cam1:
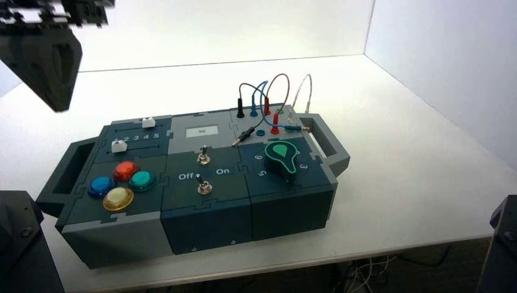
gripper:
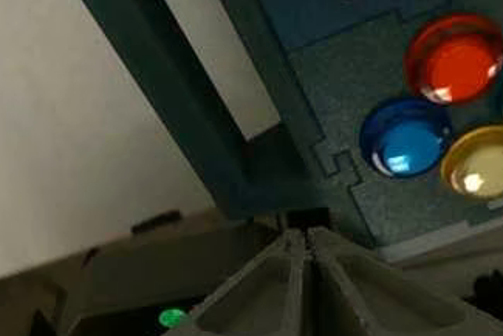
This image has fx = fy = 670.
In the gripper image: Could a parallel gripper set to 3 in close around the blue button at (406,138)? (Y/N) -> Y
